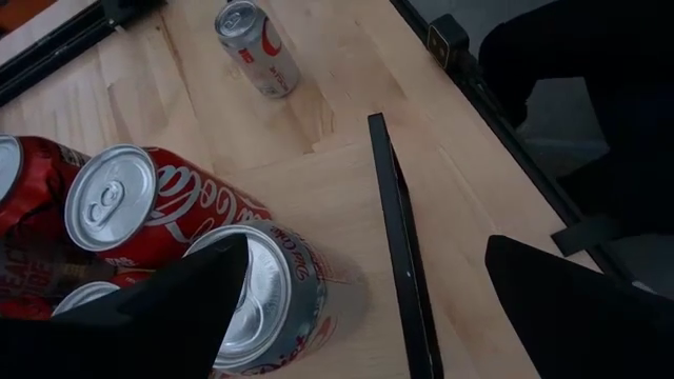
Prompt: If a wipe transition reveals the image starting from the right edge, is the gripper revealed before or after the silver can near (251,41)?
Response: before

Prompt: Suppose a cable pulls the thin dark bar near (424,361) and the silver can near (251,41) toward the lens at the same speed. Does the silver can near (251,41) arrive first?
Response: no

Prompt: If the red Coca-Cola can near (145,201) were turned to face toward the thin dark bar, which way would it face in the image, right or left?
Response: right

Prompt: To widen the gap between the thin dark bar and the silver can near (251,41) by moving only the thin dark bar, should it be shoved right or left in the image?
Response: right

Prompt: If you rotated this photo by 180 degrees, would the thin dark bar be the higher of the two, compared with the red Coca-Cola can near (145,201)?
Response: yes

